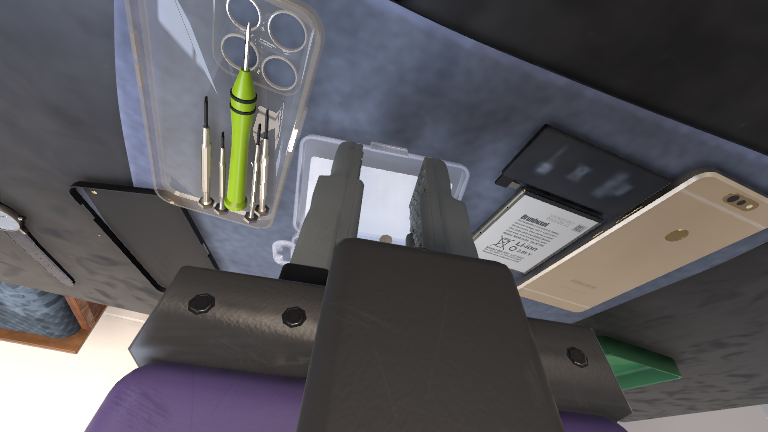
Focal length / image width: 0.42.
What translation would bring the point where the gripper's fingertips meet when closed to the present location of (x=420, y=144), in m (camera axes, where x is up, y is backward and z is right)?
(0.021, -0.028, 0.018)

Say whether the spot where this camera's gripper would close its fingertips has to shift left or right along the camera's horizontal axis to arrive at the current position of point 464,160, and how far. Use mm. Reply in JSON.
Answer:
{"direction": "right", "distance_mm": 44}

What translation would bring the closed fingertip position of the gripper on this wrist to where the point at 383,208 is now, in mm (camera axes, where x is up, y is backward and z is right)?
(-14, -44, -2)

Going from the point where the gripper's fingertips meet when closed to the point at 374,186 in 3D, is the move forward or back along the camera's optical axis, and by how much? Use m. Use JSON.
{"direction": "forward", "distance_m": 0.037}

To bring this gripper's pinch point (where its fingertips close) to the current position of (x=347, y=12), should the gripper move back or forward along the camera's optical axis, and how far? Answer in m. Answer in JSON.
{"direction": "back", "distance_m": 0.020}

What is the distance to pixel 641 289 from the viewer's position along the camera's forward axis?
0.925ft

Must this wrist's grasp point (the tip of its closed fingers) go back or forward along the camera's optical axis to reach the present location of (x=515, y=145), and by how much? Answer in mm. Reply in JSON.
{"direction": "forward", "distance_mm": 24}

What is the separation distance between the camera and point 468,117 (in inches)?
6.70

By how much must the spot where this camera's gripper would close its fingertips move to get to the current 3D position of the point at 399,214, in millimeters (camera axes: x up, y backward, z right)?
(-18, -46, 7)

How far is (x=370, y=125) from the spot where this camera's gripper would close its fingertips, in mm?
37

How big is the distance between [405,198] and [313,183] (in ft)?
0.176

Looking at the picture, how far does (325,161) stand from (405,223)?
60 mm

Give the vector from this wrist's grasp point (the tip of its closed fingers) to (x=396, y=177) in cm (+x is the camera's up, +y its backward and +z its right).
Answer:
(0.3, -3.4, 0.5)

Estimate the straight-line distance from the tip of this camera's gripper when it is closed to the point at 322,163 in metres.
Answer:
0.048

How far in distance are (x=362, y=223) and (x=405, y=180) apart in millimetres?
38

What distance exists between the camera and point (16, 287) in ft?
3.482

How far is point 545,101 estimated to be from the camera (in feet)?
0.525

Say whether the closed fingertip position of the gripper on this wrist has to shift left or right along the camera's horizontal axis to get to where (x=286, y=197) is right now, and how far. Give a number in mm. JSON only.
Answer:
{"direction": "left", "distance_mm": 67}

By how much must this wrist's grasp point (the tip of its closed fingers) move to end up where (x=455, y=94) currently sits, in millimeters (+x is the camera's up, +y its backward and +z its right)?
(39, -4, 32)

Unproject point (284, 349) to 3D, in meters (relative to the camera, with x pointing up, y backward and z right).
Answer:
(-0.024, -0.062, -0.018)
